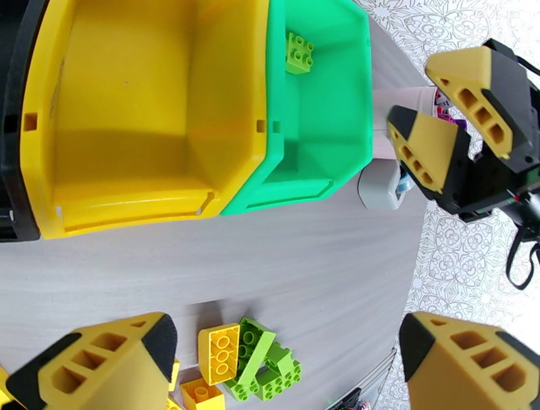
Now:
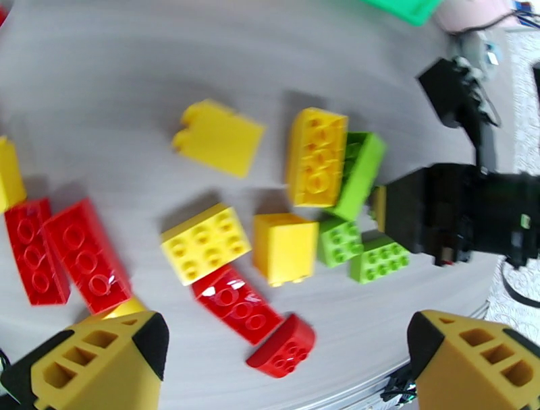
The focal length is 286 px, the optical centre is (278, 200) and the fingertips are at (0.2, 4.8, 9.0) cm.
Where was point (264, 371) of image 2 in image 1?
out of view
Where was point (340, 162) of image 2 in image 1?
[239, 352]
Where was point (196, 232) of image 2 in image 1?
out of view
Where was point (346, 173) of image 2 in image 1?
[247, 355]
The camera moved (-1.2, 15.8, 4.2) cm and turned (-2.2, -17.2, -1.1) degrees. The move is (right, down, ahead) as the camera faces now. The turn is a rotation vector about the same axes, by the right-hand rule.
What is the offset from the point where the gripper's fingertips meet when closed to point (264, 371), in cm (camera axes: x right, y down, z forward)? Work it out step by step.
Match in image 1: out of view, so can't triangulate
Estimated depth: about 20.6 cm
Right of the camera: about -1.1 cm
Down from the camera: about 14.5 cm
From the fingertips = (right, down, depth) - fingertips = (-1.1, 14.5, 20.6) - (0.2, 4.8, 9.0) = (-1.3, 9.7, 11.6) cm
Would the fingertips close on that exact spot? no
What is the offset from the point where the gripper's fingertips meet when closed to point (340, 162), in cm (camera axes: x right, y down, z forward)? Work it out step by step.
Match in image 1: (239, 352)
Lens distortion: too large to triangulate
Estimated depth: about 19.8 cm
Right of the camera = (x - centre x) * depth / focal length = (340 - 278) * 19.8 / 286 = 4.3 cm
Down from the camera = (y - centre y) * depth / focal length = (162 - 200) * 19.8 / 286 = -2.6 cm
From the fingertips = (right, down, depth) - fingertips = (4.3, -2.6, 19.8) - (0.2, 4.8, 9.0) = (4.1, -7.4, 10.8) cm
Would the fingertips close on that exact spot? no
